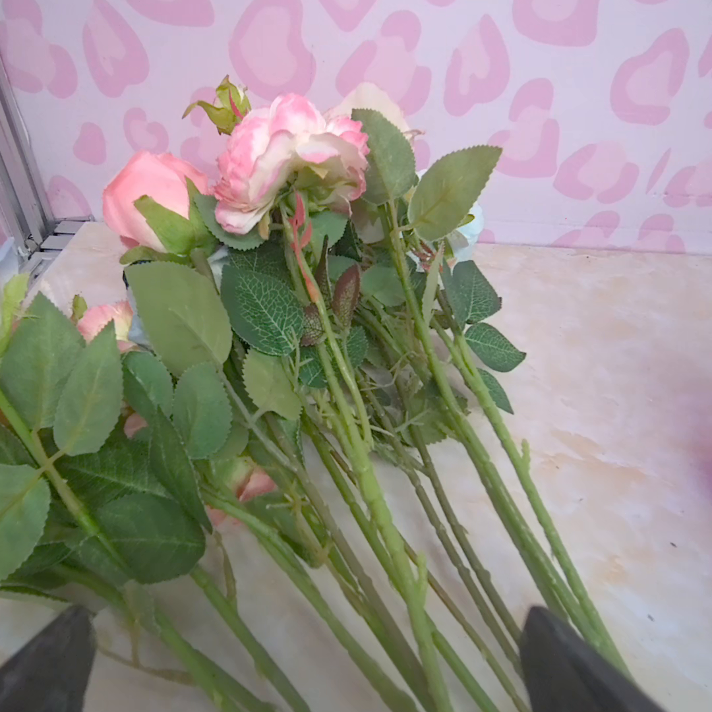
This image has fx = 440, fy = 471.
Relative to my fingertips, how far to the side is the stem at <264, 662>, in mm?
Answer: About 15 mm to the left.
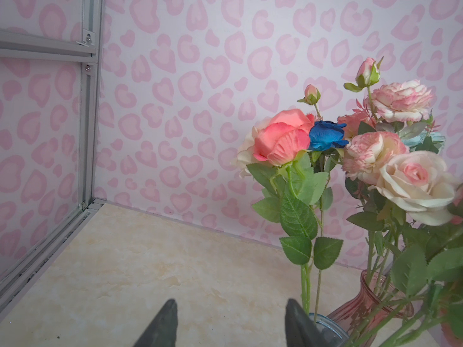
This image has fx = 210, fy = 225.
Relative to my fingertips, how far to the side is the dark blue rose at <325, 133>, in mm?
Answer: About 122 mm to the right.
